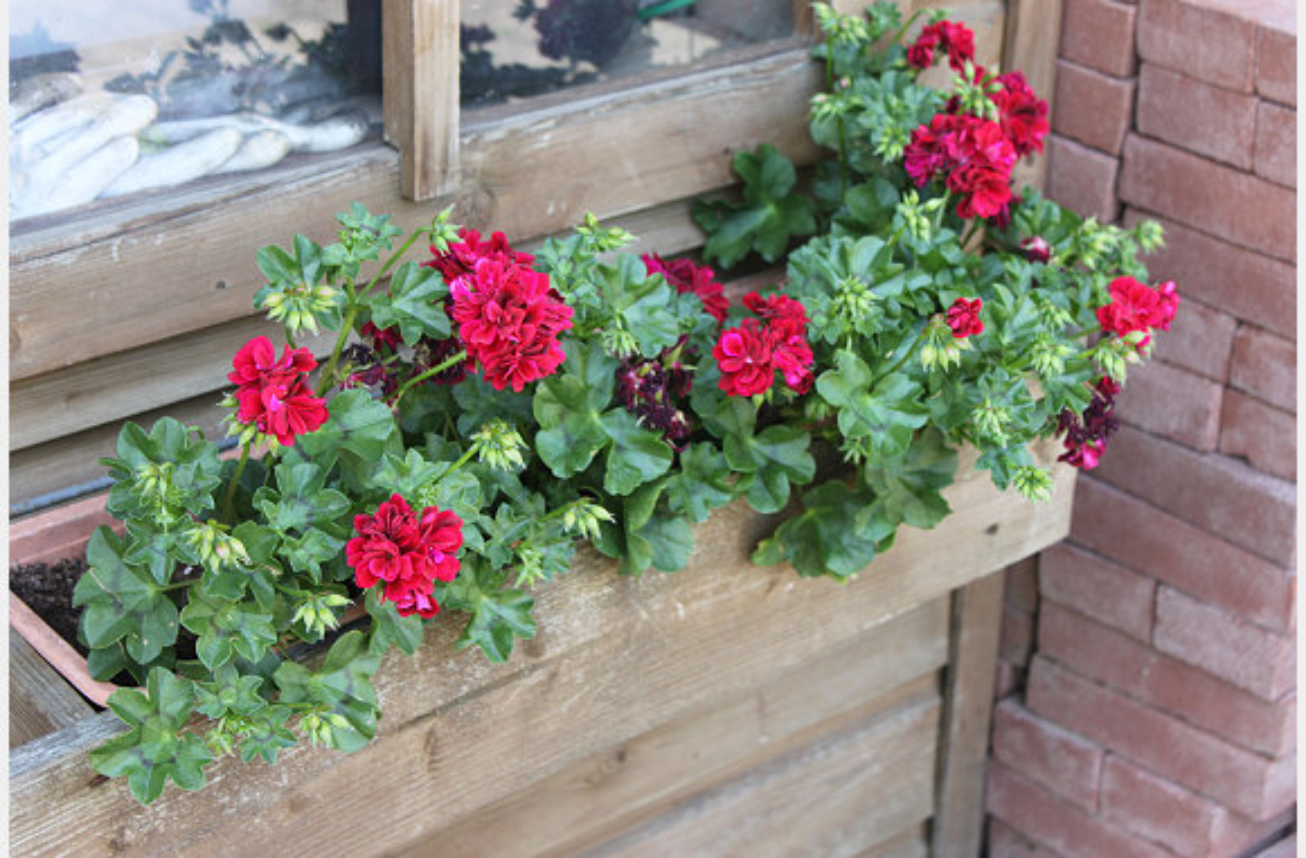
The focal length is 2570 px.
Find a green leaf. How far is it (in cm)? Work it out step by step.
Pixel: (122, 602)
Endpoints: (91, 537), (156, 656)
Size in the image = √((156 − 91)² + (656 − 537)²) = 136 px
True size ≈ 8.3 cm
Distance = focal length × true size ÷ size in the image = 2570 × 8.3 ÷ 136 = 156.8 cm
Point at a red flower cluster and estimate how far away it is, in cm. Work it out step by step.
Pixel: (510, 323)
Endpoints: (476, 262), (541, 377)
Size in the image = √((541 − 476)² + (377 − 262)²) = 132 px
True size ≈ 8.1 cm
Distance = focal length × true size ÷ size in the image = 2570 × 8.1 ÷ 132 = 157.7 cm
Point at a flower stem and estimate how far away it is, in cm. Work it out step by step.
Pixel: (336, 350)
Endpoints: (320, 395), (354, 305)
Size in the image = √((354 − 320)² + (395 − 305)²) = 96 px
True size ≈ 6.1 cm
Distance = focal length × true size ÷ size in the image = 2570 × 6.1 ÷ 96 = 163.3 cm
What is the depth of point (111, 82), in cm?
175.0
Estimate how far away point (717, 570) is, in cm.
181.8
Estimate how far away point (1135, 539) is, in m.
2.27
